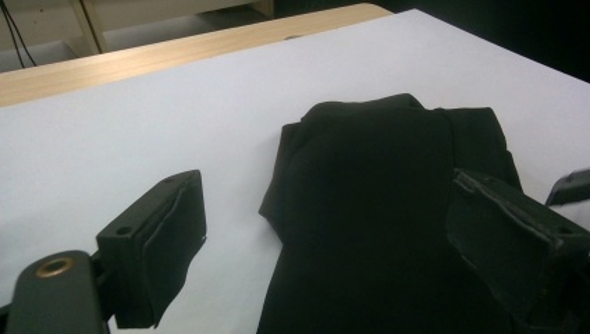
In this image, the depth of point (2, 116) is roughly 24 cm.
In this photo, of point (149, 35) and point (145, 93), the one closer to the camera is point (145, 93).
In this image, the depth of point (529, 230) is roughly 6 cm.
From the lens, point (507, 70) is about 40 cm away.
Between point (4, 167) and point (273, 78), the one more in the foreground is point (4, 167).
The straight-line distance between point (145, 93) and point (149, 35) is 154 cm.
